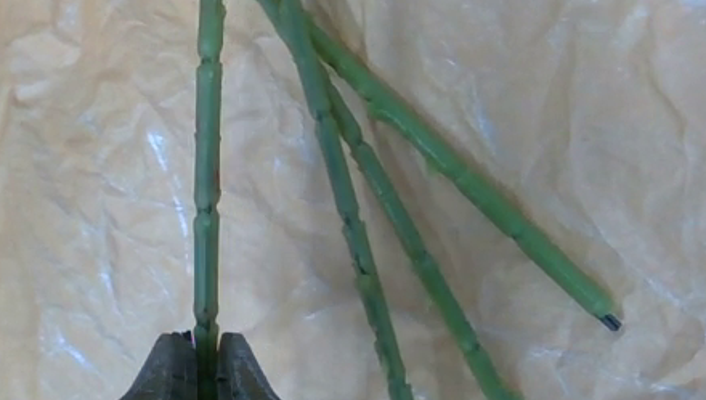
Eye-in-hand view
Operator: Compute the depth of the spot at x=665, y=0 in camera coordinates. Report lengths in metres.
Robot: 0.134 metres
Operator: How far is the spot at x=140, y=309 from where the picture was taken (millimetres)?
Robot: 184 millimetres
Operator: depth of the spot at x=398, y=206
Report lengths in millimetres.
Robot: 157 millimetres
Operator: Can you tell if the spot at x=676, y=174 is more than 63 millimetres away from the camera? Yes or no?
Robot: Yes
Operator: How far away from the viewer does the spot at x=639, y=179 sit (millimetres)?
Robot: 139 millimetres
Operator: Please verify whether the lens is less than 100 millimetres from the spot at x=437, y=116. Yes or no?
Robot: No
